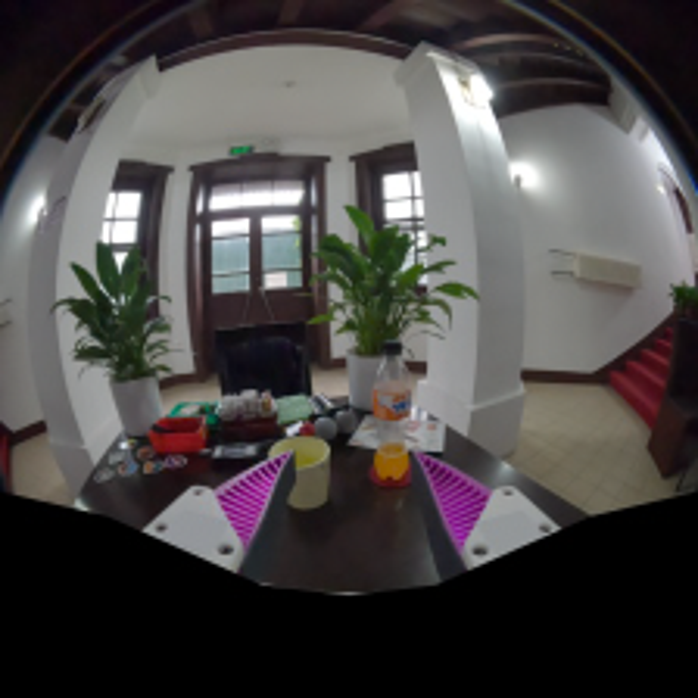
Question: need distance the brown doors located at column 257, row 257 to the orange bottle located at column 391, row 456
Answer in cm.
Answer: ~370.7 cm

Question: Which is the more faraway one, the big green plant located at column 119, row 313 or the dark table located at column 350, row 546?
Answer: the big green plant

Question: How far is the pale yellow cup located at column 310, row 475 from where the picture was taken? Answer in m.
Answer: ~0.353 m

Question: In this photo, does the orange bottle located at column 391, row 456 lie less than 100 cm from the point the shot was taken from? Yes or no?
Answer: yes

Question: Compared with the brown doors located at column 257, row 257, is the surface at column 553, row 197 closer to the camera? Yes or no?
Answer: yes

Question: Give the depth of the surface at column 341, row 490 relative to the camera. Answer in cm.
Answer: ~41.9 cm

